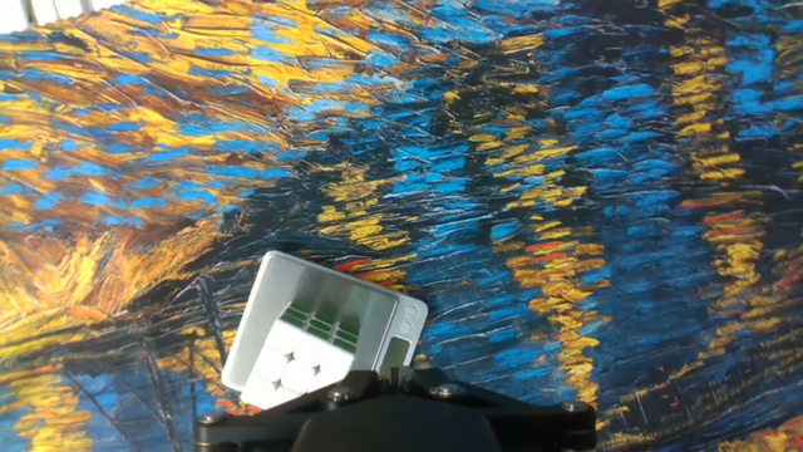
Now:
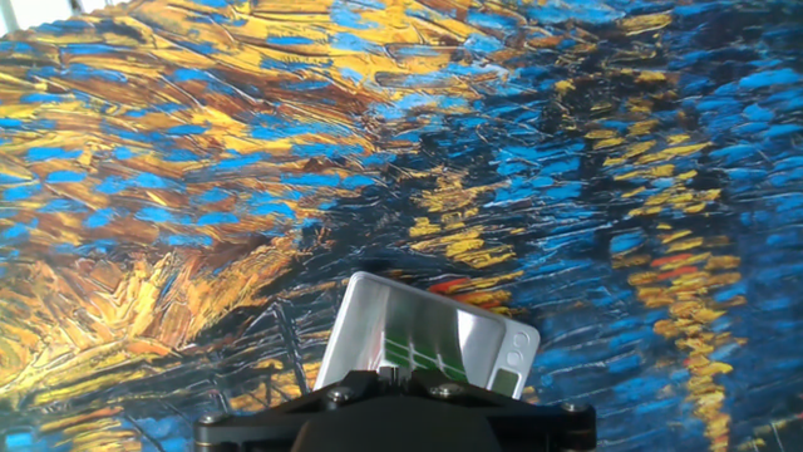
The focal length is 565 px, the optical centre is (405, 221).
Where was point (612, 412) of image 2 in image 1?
[494, 377]
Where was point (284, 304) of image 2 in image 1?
[206, 279]
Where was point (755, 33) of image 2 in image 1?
[616, 53]
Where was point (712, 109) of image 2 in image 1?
[578, 118]
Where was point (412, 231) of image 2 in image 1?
[320, 217]
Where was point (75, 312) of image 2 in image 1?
[23, 281]
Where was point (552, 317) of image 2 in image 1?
[442, 293]
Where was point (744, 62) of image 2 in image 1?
[606, 77]
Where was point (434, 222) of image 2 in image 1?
[340, 210]
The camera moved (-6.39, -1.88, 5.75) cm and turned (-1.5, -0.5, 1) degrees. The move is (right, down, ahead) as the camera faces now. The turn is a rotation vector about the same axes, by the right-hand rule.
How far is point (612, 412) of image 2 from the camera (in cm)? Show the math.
In image 1: (494, 377)
Lens distortion: small
With the camera's turn undone = (494, 377) rotated by (1.5, 0.5, -1) degrees = (501, 360)
Parallax in x = 501 - 612 = -111 px
Pixels from centre = 501 - 405 = 96 px
Depth = (focal length * move right - pixels from centre * move ahead) / parallax = (565 * (-6.39) - 96 * 5.75) / (-111) = (-3610.35 - 552) / (-111) = -4162.35 / (-111) = 37.5 cm
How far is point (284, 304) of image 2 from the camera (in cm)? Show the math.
In image 1: (206, 279)
Lens distortion: small
With the camera's turn undone = (206, 279) rotated by (1.5, 0.5, -1) degrees = (213, 267)
Parallax in x = 213 - 284 = -71 px
Pixels from centre = 213 - 405 = -192 px
Depth = (focal length * move right - pixels from centre * move ahead) / parallax = (565 * (-6.39) - (-192) * 5.75) / (-71) = (-3610.35 - (-1104)) / (-71) = -2506.35 / (-71) = 35.3 cm
